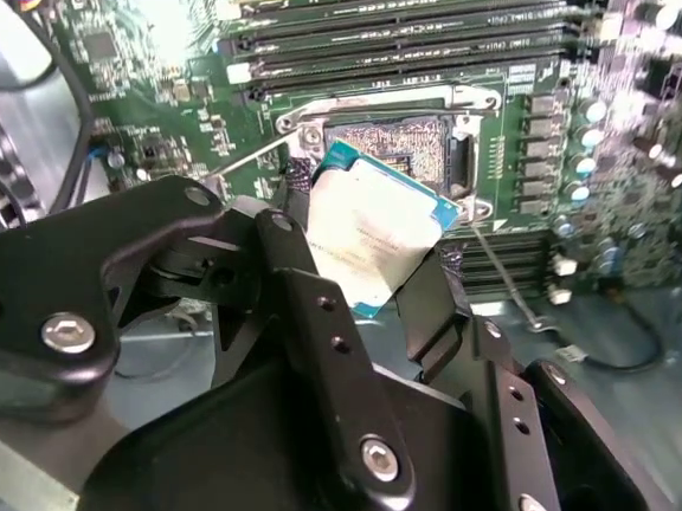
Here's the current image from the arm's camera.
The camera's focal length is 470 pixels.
The estimated depth of point (x=404, y=168) from the camera is 23.2 cm.
The 3D distance between point (x=163, y=459) and point (x=574, y=463) comes to 8.2 cm.
Point (x=126, y=202) appears at a camera distance of 8.9 cm.
